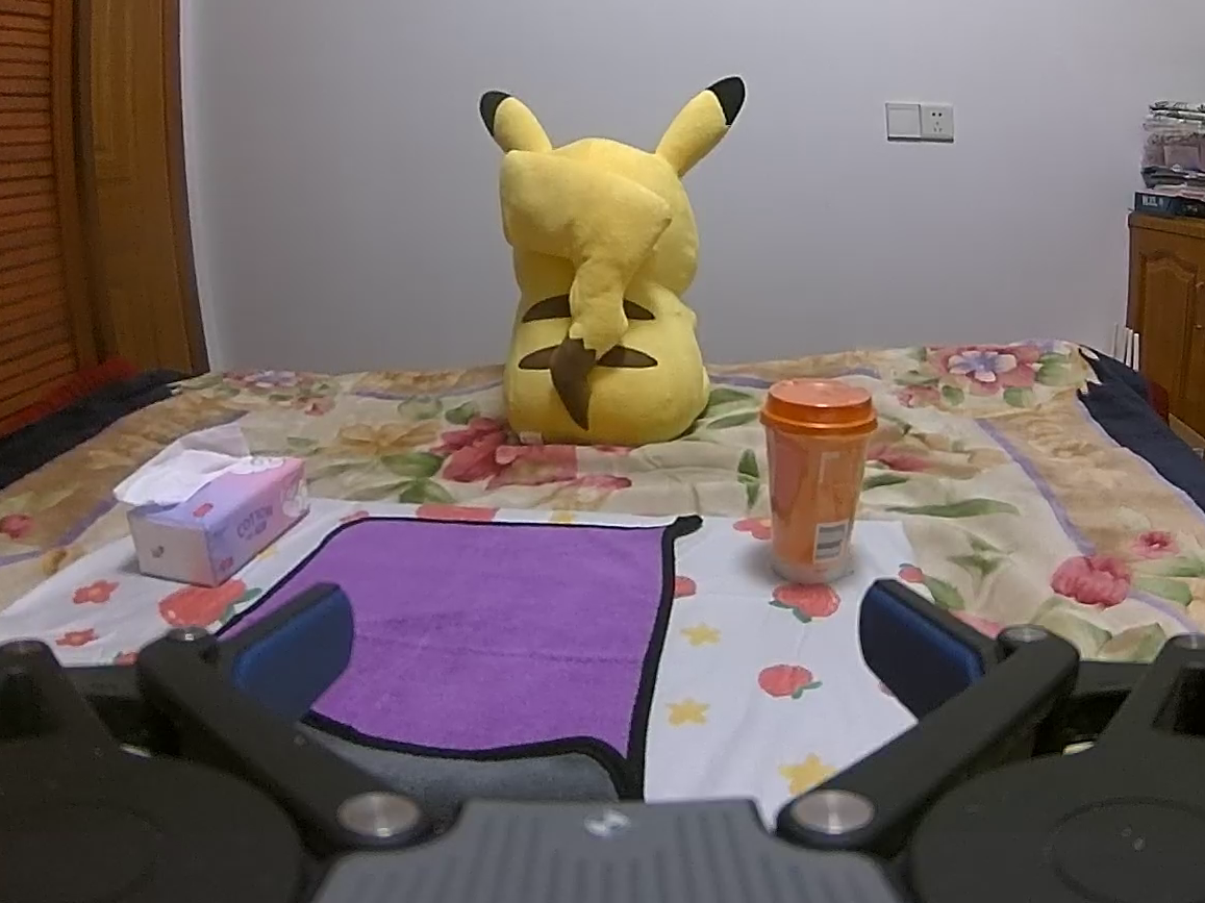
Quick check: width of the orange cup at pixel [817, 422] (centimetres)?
roughly 6.6 centimetres
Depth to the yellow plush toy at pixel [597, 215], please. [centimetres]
Estimated at 80.7 centimetres.
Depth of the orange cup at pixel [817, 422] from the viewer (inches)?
It's roughly 19.6 inches from the lens.
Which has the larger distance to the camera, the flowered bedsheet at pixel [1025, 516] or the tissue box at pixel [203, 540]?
The flowered bedsheet is further.
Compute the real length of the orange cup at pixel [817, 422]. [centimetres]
My estimate is 14.5 centimetres.
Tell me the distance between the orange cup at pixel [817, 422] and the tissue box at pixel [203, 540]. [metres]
Straight line: 0.459 metres.
